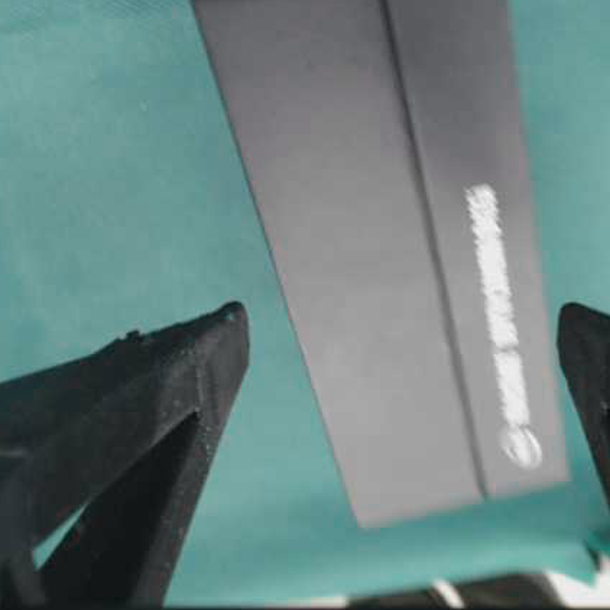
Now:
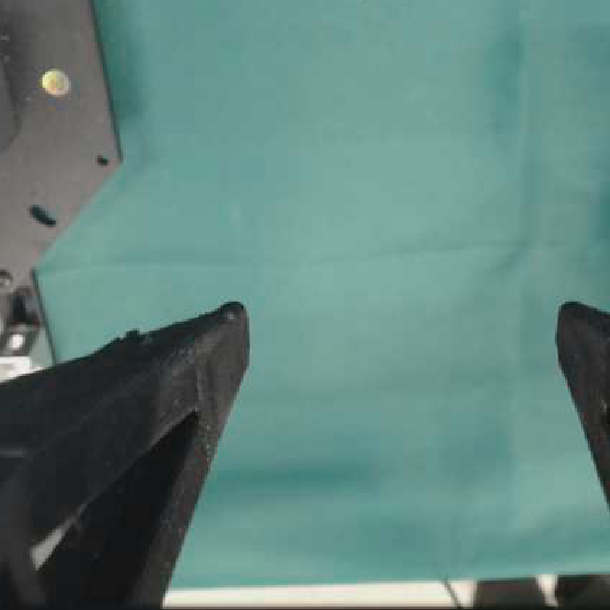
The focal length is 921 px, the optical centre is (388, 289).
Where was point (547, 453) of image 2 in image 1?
hidden
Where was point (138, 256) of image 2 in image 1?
out of view
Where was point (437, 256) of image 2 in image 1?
out of view
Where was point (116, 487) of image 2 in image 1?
on the gripper
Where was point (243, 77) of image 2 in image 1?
out of view
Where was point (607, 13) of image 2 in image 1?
out of view
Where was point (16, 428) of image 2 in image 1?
on the gripper
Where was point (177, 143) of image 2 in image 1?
out of view
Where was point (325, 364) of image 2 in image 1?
out of view
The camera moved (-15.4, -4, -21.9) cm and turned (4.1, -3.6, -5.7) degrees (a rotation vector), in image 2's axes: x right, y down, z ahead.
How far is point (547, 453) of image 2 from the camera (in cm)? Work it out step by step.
Match in image 1: hidden, so can't triangulate
Estimated depth ≈ 52.4 cm
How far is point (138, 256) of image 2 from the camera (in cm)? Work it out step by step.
Match in image 1: out of view, so can't triangulate
Estimated depth ≈ 44.9 cm
